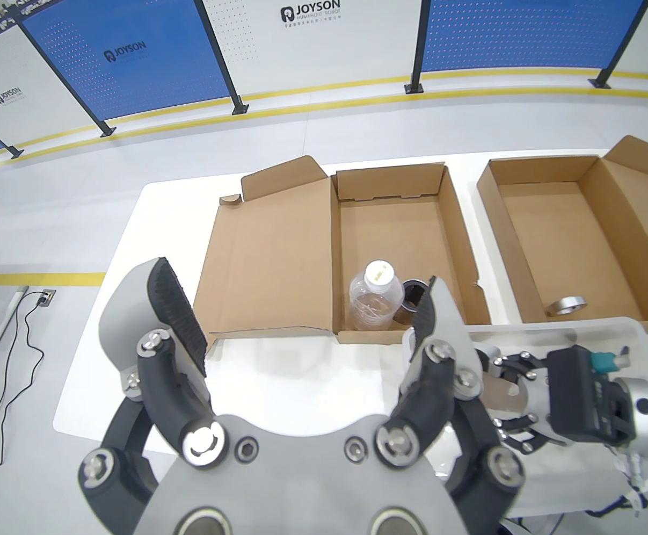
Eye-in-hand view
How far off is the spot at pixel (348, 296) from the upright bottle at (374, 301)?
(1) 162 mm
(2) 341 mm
(1) 162 mm
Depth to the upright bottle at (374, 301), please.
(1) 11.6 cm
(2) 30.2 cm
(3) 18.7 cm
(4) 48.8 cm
(2) 30.2 cm
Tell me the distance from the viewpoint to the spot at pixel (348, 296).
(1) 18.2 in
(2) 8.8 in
(1) 18.2 in
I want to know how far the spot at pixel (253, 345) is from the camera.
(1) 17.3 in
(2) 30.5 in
(1) 17.3 in
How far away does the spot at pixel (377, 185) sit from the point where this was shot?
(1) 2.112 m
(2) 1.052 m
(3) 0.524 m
(3) 0.524 m
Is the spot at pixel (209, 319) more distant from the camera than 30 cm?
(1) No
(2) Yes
(2) Yes
